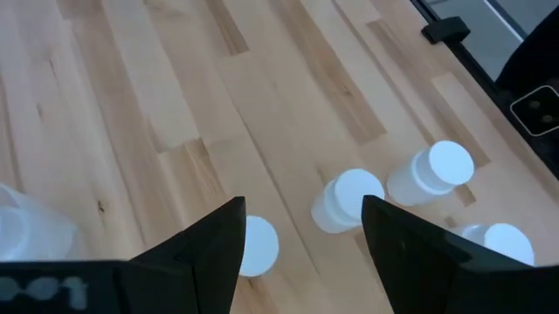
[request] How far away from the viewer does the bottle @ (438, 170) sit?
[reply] That's 20.9 cm.
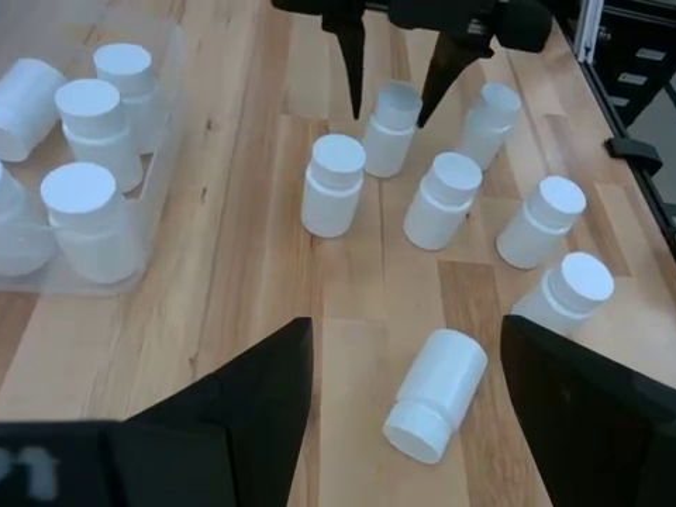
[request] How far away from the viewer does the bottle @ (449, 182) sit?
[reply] That's 30.6 cm.
